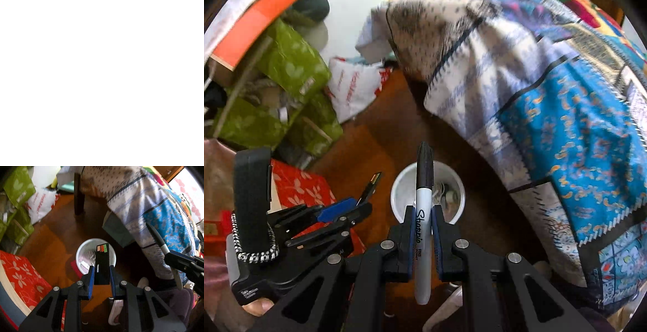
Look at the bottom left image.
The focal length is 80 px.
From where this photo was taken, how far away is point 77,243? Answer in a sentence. The camera is separated from point 77,243 by 53.8 centimeters.
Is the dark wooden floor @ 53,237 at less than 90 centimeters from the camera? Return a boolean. True
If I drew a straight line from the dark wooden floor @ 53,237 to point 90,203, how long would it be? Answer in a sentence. The vector from the dark wooden floor @ 53,237 to point 90,203 has a length of 44.8 centimeters.
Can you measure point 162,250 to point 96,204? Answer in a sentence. The 3D distance between point 162,250 and point 96,204 comes to 71.5 centimeters.
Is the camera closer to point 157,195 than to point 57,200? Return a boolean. True
